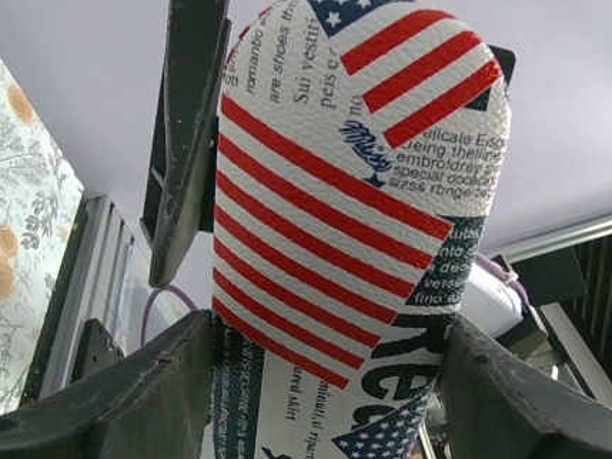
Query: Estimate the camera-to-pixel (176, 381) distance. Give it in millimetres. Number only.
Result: 111
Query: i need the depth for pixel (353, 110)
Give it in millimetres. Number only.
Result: 107
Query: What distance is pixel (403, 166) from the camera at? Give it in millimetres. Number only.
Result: 110
